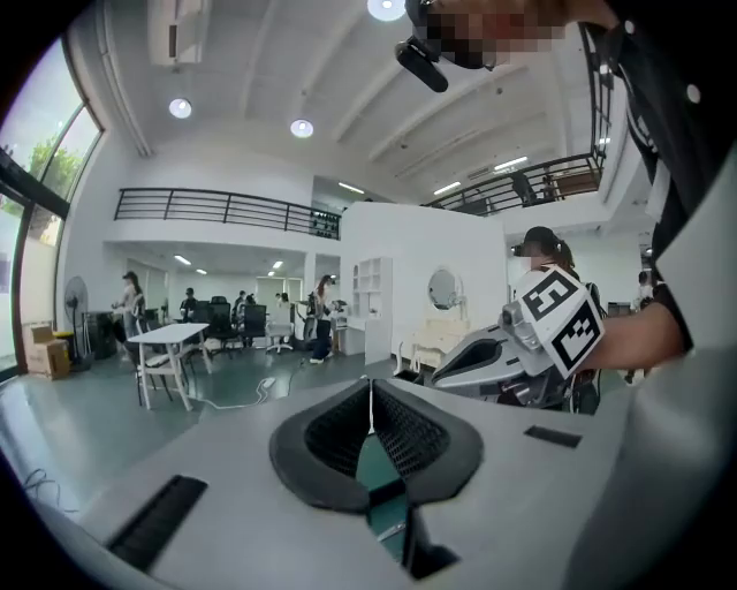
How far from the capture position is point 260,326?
10.713 ft

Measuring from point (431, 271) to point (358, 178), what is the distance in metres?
4.722

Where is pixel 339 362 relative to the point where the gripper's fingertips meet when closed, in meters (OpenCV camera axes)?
(-0.542, 1.186, 2.816)

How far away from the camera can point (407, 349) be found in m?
2.719

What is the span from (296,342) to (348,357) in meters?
1.209

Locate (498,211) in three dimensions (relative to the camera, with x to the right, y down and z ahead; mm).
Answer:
(2774, -1752, 3040)

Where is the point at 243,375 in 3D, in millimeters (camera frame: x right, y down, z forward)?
(-1846, 1215, 2082)

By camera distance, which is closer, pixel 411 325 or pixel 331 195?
pixel 411 325

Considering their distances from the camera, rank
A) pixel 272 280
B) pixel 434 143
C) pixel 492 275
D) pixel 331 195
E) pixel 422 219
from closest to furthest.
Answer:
pixel 492 275 < pixel 422 219 < pixel 434 143 < pixel 331 195 < pixel 272 280

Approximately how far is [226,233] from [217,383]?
3152 millimetres

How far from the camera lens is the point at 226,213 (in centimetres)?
319.9

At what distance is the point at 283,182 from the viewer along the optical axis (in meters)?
4.045

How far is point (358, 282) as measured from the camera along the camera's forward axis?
3.629 metres

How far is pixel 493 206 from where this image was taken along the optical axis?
3214 mm

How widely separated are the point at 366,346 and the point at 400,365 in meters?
0.675

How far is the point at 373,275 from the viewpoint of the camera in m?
3.286

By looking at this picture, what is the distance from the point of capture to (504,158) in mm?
4190

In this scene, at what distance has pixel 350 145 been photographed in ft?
16.023

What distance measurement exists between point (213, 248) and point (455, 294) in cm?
521.5

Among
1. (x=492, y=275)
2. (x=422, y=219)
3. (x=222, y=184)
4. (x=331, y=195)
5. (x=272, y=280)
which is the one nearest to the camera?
(x=492, y=275)

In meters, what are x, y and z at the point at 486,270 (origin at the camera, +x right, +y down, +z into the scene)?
(1.431, -0.273, 1.880)

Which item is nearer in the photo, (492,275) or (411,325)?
(492,275)

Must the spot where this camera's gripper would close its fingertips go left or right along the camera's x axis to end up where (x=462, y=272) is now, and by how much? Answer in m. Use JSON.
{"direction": "right", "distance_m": 1.222}

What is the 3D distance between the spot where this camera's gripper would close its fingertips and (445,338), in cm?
200.0

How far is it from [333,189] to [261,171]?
2822mm

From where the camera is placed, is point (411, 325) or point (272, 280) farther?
point (272, 280)

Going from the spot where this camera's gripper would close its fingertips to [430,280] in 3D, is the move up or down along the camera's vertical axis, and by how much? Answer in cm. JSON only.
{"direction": "up", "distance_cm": 22.9}
